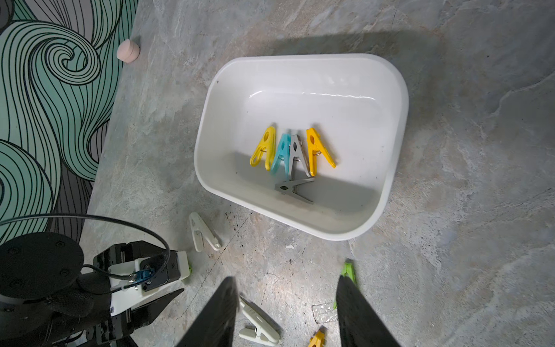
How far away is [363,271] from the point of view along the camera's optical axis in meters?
0.243

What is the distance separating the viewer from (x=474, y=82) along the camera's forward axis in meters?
0.208

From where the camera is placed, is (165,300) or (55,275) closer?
(55,275)

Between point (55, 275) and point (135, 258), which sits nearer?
point (55, 275)

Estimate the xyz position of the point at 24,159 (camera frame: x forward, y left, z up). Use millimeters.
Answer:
(519, 587, 31)

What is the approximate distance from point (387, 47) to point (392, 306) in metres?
0.266

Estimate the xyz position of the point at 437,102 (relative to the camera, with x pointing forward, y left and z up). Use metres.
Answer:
(0.222, -0.166, 0.069)

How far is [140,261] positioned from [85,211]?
535 mm

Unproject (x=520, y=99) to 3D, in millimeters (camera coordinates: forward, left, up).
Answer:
(192, -220, 62)

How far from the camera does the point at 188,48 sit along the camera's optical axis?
43.0 centimetres

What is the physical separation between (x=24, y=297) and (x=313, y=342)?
26.6cm

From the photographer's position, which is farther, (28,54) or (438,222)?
(28,54)

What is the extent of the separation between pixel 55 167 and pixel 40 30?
29.5 cm

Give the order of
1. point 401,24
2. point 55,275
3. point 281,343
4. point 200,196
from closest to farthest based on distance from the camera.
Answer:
point 55,275
point 401,24
point 281,343
point 200,196

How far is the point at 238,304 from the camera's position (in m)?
0.319

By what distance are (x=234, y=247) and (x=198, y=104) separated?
24.4 cm

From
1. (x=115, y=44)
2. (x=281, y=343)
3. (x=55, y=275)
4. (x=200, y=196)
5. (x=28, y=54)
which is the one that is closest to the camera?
(x=55, y=275)

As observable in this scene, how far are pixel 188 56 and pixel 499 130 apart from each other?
47.8 centimetres

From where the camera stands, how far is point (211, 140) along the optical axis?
12.35 inches

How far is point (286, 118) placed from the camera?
12.00 inches

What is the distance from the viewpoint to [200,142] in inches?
11.73

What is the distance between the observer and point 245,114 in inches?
13.42

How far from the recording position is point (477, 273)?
19.7 cm
